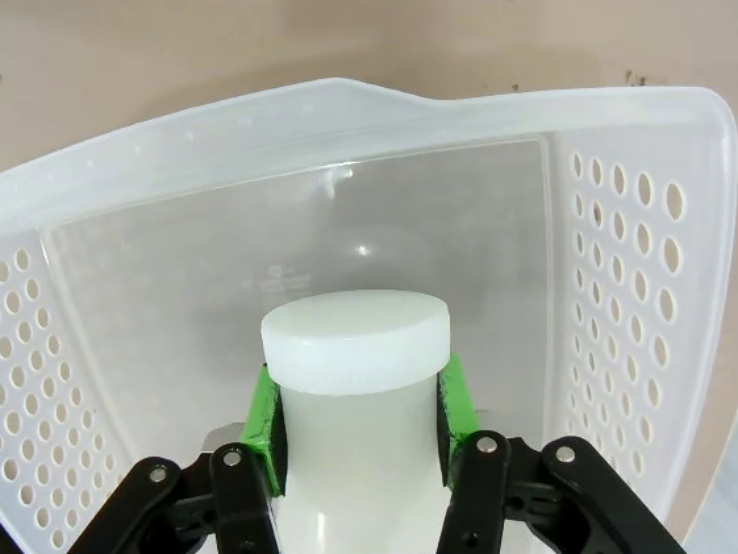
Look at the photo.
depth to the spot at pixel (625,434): 12.1 centimetres
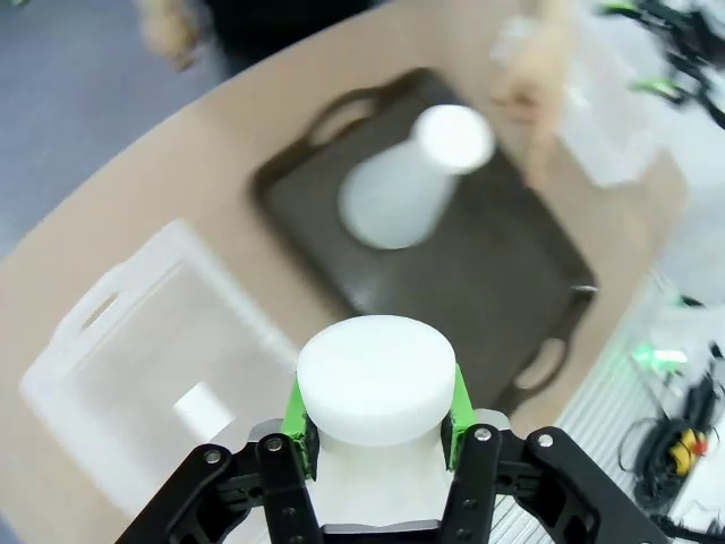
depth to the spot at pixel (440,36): 51.4 centimetres
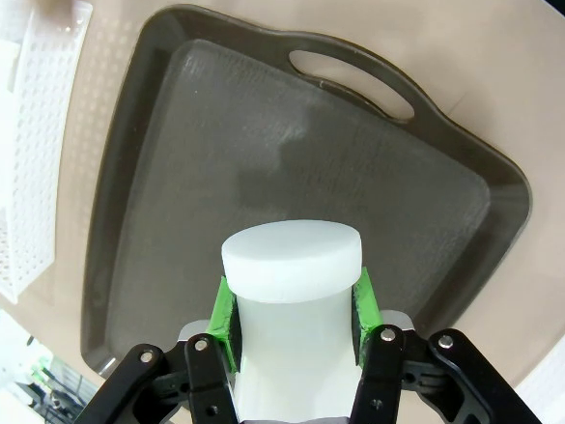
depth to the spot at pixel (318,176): 23.5 centimetres
